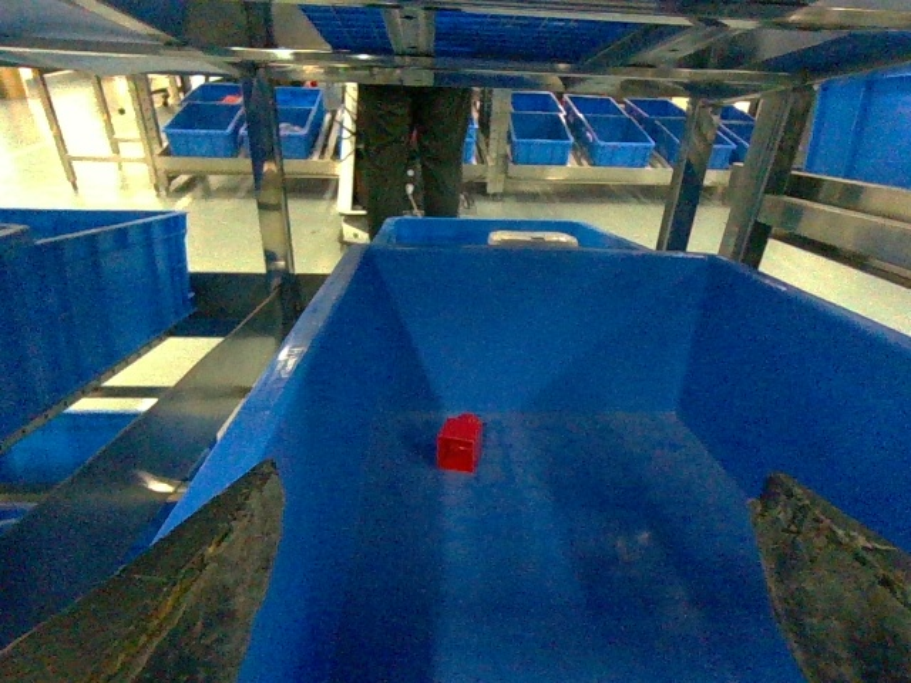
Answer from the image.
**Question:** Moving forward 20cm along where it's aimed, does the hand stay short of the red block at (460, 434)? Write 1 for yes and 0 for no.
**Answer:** 1

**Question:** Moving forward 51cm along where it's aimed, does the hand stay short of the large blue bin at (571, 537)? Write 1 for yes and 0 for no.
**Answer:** 0

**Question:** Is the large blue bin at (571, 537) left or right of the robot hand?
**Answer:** Right.

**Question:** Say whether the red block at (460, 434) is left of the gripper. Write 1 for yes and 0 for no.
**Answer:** 1

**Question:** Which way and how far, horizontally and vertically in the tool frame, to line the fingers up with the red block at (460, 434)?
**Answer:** 1.7cm left and 23.1cm down.

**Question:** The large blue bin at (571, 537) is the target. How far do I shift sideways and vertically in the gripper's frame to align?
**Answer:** 6.7cm right and 25.6cm down.

